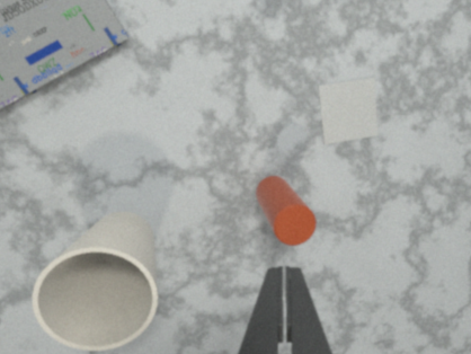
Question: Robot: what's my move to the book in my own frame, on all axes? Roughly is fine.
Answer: left 186 millimeters, up 101 millimeters, forward 159 millimeters

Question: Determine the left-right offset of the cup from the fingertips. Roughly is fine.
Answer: left 143 millimeters

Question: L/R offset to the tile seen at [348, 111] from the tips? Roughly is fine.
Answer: right 59 millimeters

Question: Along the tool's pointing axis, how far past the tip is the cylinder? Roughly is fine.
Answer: 112 millimeters

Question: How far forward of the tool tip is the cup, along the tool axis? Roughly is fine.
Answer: 125 millimeters

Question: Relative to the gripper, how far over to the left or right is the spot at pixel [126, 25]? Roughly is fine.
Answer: left 118 millimeters

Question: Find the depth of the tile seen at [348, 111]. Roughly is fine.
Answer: 357 millimeters

